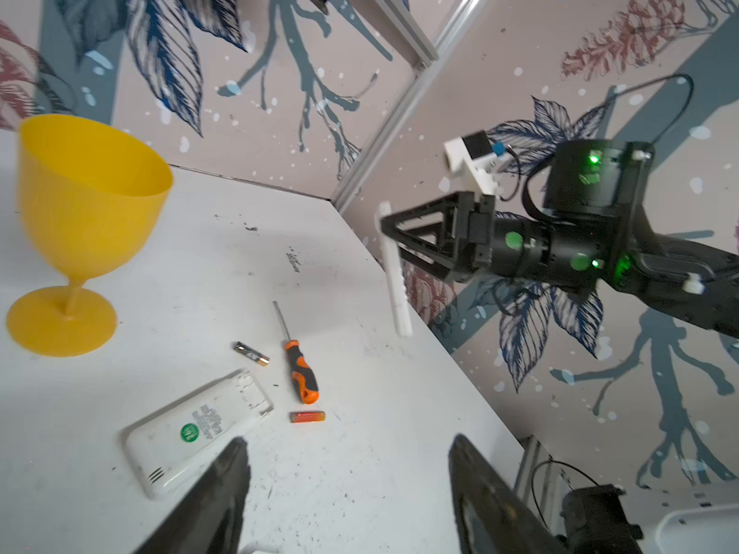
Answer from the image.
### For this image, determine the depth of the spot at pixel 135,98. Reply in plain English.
The depth of the spot at pixel 135,98 is 454mm.

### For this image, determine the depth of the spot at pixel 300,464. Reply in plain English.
The depth of the spot at pixel 300,464 is 322mm.

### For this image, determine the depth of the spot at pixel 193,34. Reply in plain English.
The depth of the spot at pixel 193,34 is 450mm.

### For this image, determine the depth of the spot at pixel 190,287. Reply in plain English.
The depth of the spot at pixel 190,287 is 377mm.

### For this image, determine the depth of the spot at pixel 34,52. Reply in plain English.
The depth of the spot at pixel 34,52 is 354mm.

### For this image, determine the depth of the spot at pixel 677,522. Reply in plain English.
The depth of the spot at pixel 677,522 is 322mm.

